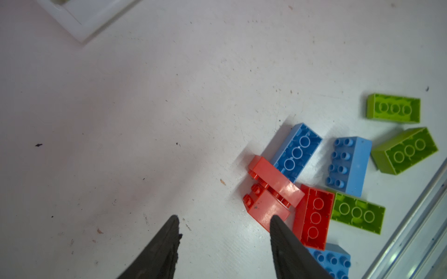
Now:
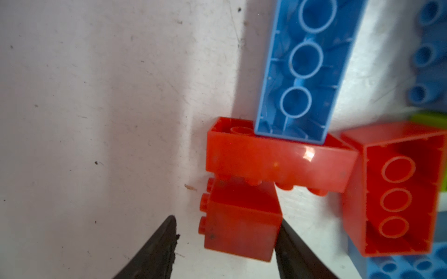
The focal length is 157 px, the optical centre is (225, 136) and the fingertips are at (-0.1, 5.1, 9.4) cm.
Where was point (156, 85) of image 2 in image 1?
[234, 126]
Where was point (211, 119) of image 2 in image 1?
[251, 152]
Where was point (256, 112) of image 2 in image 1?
[275, 160]
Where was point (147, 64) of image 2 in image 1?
[236, 116]
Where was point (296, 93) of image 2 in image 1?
[290, 161]
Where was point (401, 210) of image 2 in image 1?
[316, 223]
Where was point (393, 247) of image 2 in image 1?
[311, 243]
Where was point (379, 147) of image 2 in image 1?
[313, 190]
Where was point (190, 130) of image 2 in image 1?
[239, 153]
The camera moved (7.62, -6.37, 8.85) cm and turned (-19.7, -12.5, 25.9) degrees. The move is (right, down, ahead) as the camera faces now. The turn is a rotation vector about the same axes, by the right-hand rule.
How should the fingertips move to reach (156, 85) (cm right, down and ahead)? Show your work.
Match in image 1: (234, 126)
Lens distortion: small
With the camera's turn undone = (234, 126) rotated by (19.7, 12.5, -25.9) degrees = (252, 57)
Shift in x = 252 − 156 = 96 px
Pixels from centre = 252 − 225 = 27 px
Depth = (focal length × move right − pixels from centre × move ahead) / shift = (157 × 7.62 − 27 × 8.85) / 96 = (1196.34 − 238.95) / 96 = 957.39 / 96 = 10.0 cm
Right of the camera ≈ -4.4 cm
Down from the camera ≈ -3.0 cm
From the fingertips = (right, down, depth) − fingertips = (-4.4, -3.0, 10.0) − (-0.1, 5.1, 9.4) = (-4.3, -8.1, 0.6) cm
Would the fingertips close on that exact spot? no
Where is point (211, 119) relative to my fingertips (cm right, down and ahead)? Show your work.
Match in image 1: (251, 152)
Lens distortion: small
With the camera's turn undone = (251, 152) rotated by (19.7, 12.5, -25.9) degrees = (281, 75)
Shift in x = 281 − 211 = 70 px
Pixels from centre = 281 − 225 = 56 px
Depth = (focal length × move right − pixels from centre × move ahead) / shift = (157 × 7.62 − 56 × 8.85) / 70 = (1196.34 − 495.6) / 70 = 700.74 / 70 = 10.0 cm
Right of the camera = (x − centre x) × depth / focal length = (211 − 225) × 10.0 / 157 = -0.9 cm
Down from the camera = (y − centre y) × depth / focal length = (119 − 136) × 10.0 / 157 = -1.1 cm
From the fingertips = (right, down, depth) − fingertips = (-0.9, -1.1, 10.0) − (-0.1, 5.1, 9.4) = (-0.8, -6.2, 0.6) cm
Would the fingertips close on that exact spot? no
